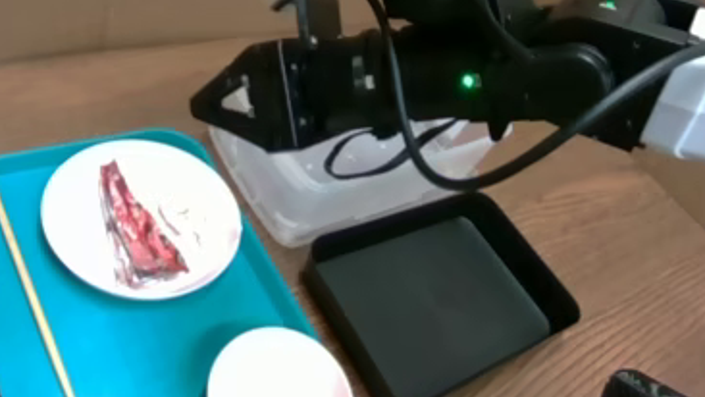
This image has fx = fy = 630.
Of point column 54, row 209 and point column 210, row 16, the camera is farther from point column 210, row 16.
Seen from the camera, point column 549, row 239 lies at a depth of 82.4 centimetres.
Point column 106, row 203 lies at roughly 58.5 centimetres from the camera.
The distance of point column 555, row 52 from point column 210, row 16 is about 59.3 centimetres.
The distance from the camera to point column 22, row 261 minus the distance to point column 555, row 52 comes out to 22.9 centimetres.
The estimated distance from point column 694, row 286 to point column 22, row 261 is 82.4 centimetres.
